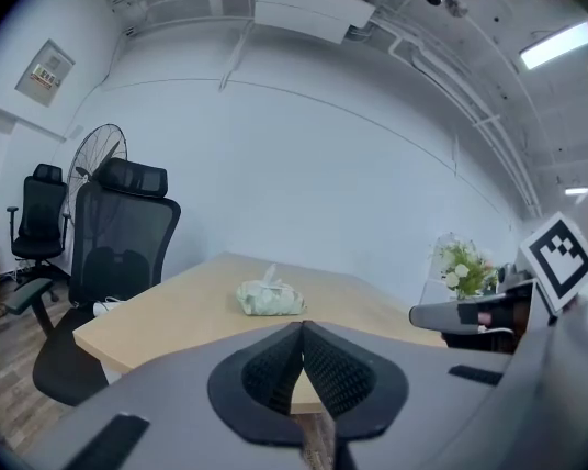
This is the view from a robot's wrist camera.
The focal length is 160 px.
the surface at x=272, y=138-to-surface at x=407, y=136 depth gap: 174 mm
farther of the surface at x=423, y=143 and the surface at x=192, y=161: The surface at x=423, y=143
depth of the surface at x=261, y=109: 1122 mm
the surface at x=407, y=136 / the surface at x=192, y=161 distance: 1910 mm
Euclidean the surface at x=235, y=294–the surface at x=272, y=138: 1117 mm
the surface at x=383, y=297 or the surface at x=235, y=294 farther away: The surface at x=383, y=297
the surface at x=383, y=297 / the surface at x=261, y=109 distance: 1529 mm
